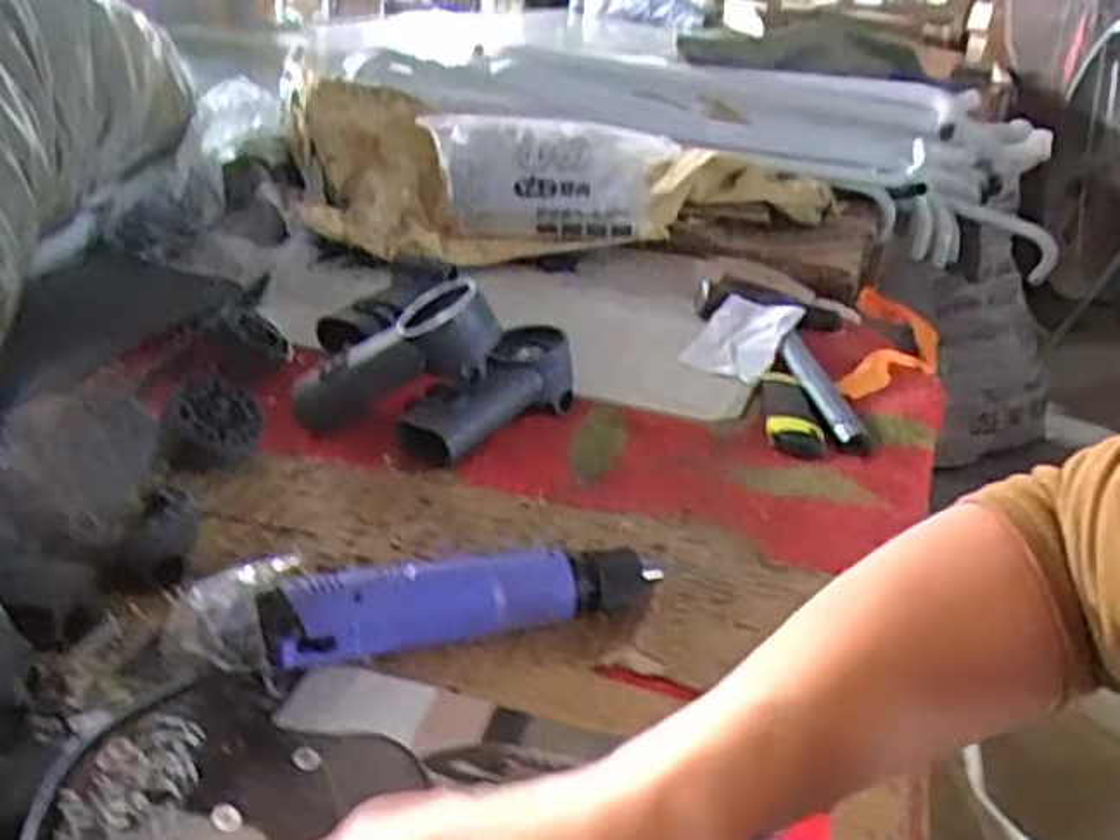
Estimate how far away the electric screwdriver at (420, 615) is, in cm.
50.3
